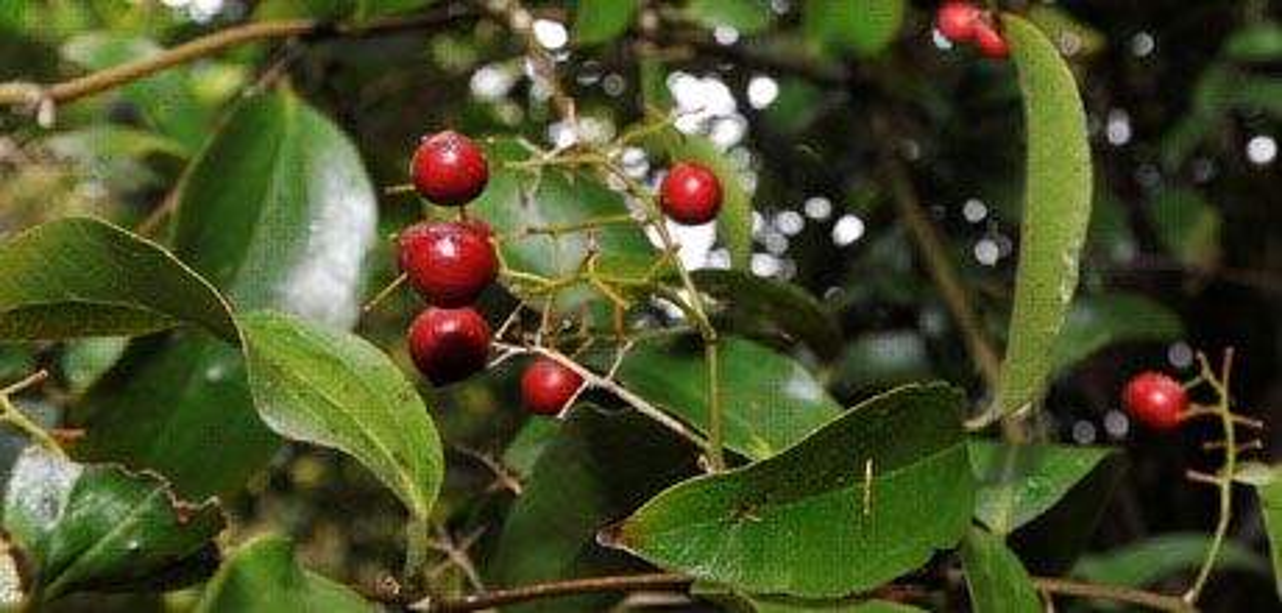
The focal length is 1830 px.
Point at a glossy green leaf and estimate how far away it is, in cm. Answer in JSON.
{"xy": [260, 260], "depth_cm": 24.1}
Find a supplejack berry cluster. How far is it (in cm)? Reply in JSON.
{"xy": [477, 266], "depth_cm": 19.4}
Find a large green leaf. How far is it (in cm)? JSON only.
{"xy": [1046, 213], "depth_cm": 20.6}
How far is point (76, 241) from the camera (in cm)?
18.0
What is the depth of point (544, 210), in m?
0.239
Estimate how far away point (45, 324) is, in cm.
18.7
